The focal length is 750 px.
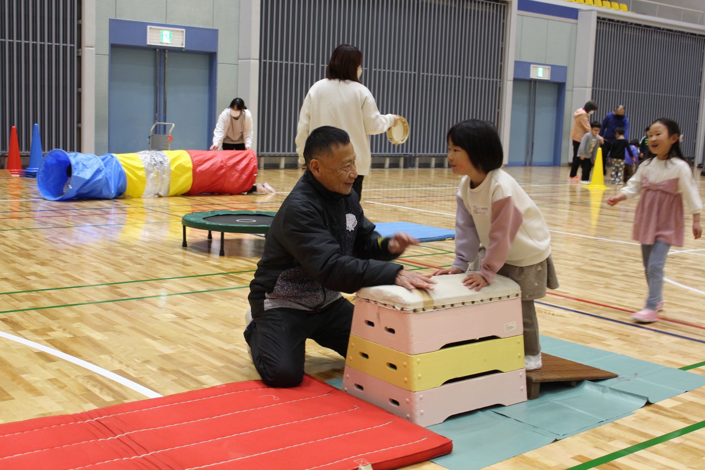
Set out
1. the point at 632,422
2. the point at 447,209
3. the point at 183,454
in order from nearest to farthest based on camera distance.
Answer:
1. the point at 183,454
2. the point at 632,422
3. the point at 447,209

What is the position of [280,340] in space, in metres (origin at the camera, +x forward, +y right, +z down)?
(3.12, -0.30, 0.44)

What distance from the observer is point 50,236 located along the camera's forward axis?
6578 mm

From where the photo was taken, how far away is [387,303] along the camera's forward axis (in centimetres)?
280

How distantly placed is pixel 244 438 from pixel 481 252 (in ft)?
4.45

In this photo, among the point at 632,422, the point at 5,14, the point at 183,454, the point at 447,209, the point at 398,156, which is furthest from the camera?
the point at 398,156

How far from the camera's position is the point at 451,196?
454 inches

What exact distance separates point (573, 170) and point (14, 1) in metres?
11.0

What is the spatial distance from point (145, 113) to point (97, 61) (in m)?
1.42

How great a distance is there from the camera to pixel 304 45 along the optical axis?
16.2 meters

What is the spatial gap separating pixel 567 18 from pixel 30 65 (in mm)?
14318

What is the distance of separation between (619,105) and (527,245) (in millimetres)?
20518

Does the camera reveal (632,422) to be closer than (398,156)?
Yes

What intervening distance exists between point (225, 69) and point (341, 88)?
419 inches

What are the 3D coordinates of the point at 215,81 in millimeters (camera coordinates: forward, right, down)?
(15172, -2787, -3118)

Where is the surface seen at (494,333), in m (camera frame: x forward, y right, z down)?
(2.98, 0.57, 0.39)

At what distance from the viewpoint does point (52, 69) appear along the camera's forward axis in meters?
13.3

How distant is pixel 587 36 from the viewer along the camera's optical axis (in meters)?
20.9

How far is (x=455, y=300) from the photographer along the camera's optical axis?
112 inches

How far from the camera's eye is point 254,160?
10633 mm

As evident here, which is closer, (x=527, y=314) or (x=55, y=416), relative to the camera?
(x=55, y=416)

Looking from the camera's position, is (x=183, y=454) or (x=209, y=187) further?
(x=209, y=187)

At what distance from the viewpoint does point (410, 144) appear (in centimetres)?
1823
